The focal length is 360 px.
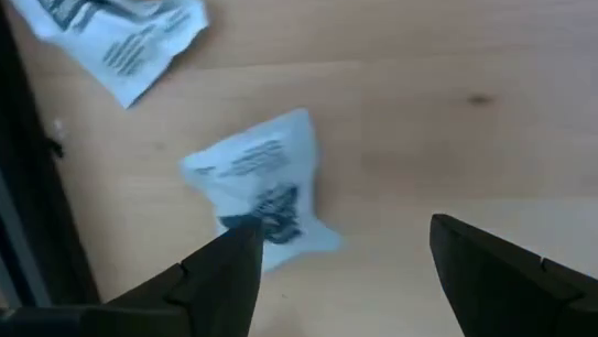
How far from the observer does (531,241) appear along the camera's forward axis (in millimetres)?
118

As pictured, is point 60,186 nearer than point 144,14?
No

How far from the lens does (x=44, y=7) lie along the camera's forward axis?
0.330 feet

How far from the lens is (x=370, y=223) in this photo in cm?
12.4

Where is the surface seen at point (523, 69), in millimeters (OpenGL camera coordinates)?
(65, 28, -100)

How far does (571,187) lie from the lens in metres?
0.110

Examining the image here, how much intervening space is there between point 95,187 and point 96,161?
11 mm

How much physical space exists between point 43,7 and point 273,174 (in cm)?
8.0

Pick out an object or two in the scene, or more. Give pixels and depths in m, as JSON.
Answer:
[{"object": "white printed packet", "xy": [259, 184], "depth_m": 0.109}]

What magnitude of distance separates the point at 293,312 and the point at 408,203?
0.064 meters

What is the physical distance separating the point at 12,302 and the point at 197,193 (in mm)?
76

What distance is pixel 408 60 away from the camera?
10.3cm

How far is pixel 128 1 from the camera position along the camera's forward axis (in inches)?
3.87

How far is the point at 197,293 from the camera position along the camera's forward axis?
0.206ft

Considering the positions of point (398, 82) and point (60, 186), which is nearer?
point (398, 82)

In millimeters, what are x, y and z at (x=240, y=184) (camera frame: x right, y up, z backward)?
(-18, -5, -110)

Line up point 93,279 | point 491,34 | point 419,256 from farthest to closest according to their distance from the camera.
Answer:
point 93,279 → point 419,256 → point 491,34

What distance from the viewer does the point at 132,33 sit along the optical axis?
0.324ft
